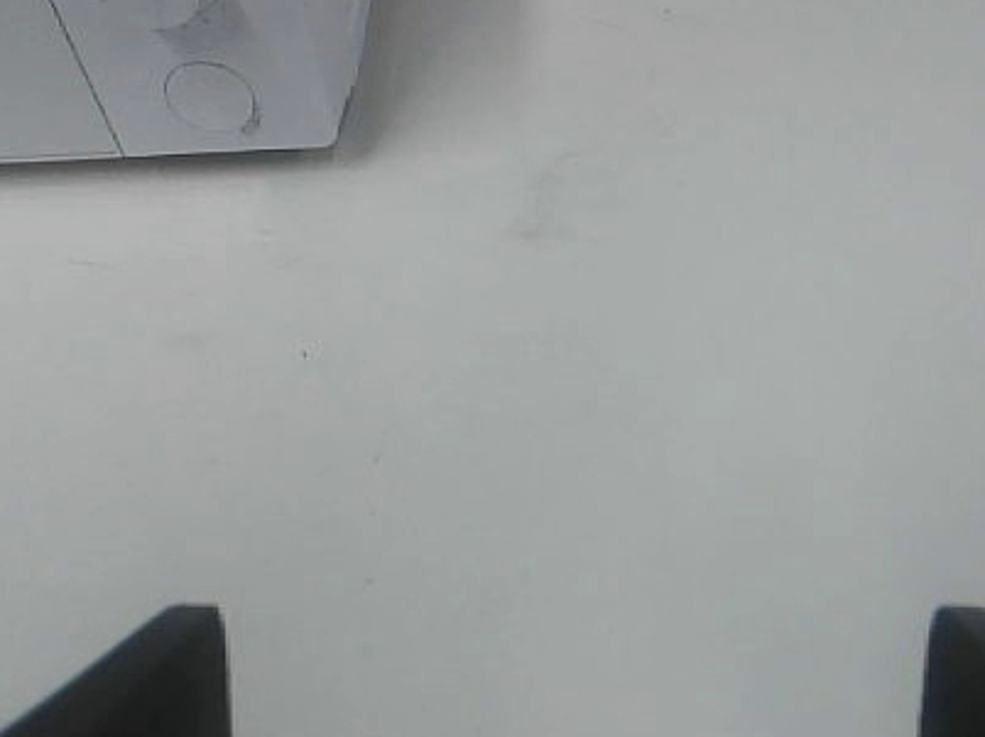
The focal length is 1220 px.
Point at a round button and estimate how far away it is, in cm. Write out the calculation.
Location: (209, 91)
Edges: (165, 97), (253, 97)
Span in the image = 253 - 165 = 88 px
Physical span: about 3.6 cm
Depth = focal length * physical span / span in the image = 1220 * 3.6 / 88 = 49.9 cm
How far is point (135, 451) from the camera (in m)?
0.440
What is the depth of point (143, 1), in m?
0.445
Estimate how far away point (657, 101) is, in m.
0.549
